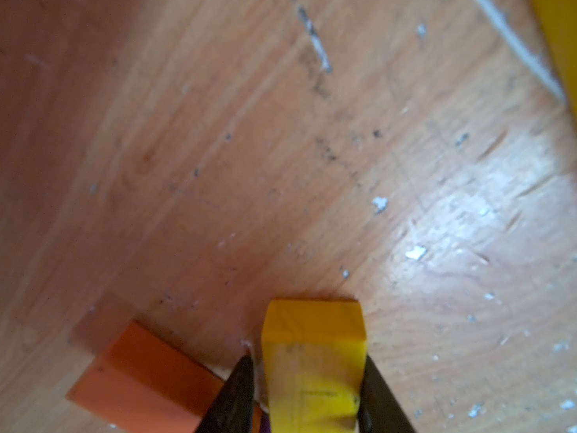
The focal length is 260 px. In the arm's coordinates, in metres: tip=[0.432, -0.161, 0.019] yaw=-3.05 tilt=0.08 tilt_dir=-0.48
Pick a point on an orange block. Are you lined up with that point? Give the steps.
Orange block: at (141, 387)
Going straight down, the gripper lands at: (304, 368)
Offset right in the image ≈ -0.051 m
Offset up in the image ≈ 0.007 m (as if seen from straight overhead; perspective puts the point's pixel below the landing spot)
Image right, in the arm's axes = (cos(yaw), sin(yaw)) = (cos(-3.05), sin(-3.05)) = (-0.996, -0.091)
Image up, in the arm's axes = (-sin(yaw), cos(yaw)) = (0.091, -0.996)
Move = offset right × image right + offset up × image up = -0.051 × (-0.996, -0.091) + 0.007 × (0.091, -0.996) = (0.051, -0.002) m
Target = tip + move = (0.432, -0.161) + (0.051, -0.002) = (0.483, -0.163) m
Length of the move = √(0.051² + (-0.002)²) = 0.051 m
Lined up (within 0.02 m)? 0.051 ≥ 0.02, so no
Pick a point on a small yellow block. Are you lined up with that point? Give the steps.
Small yellow block: at (314, 342)
Going straight down, the gripper lands at: (304, 368)
Offset right in the image ≈ 0.004 m
Offset up in the image ≈ 0.028 m
Image right, in the arm's axes = (cos(yaw), sin(yaw)) = (cos(-3.05), sin(-3.05)) = (-0.996, -0.091)
Image up, in the arm's axes = (-sin(yaw), cos(yaw)) = (0.091, -0.996)
Move = offset right × image right + offset up × image up = 0.004 × (-0.996, -0.091) + 0.028 × (0.091, -0.996) = (-0.001, -0.028) m
Target = tip + move = (0.432, -0.161) + (-0.001, -0.028) = (0.431, -0.189) m
Length of the move = √((-0.001)² + (-0.028)²) = 0.028 m
Lined up (within 0.02 m)? 0.028 ≥ 0.02, so no
